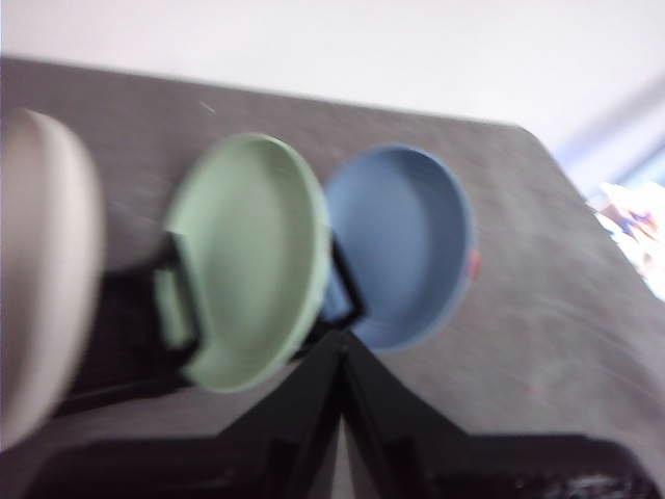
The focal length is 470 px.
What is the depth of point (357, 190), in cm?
50.6
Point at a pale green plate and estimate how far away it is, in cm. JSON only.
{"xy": [247, 215], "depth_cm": 40.9}
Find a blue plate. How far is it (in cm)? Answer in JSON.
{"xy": [400, 212], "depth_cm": 48.4}
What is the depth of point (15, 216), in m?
0.325
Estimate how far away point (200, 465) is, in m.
0.054
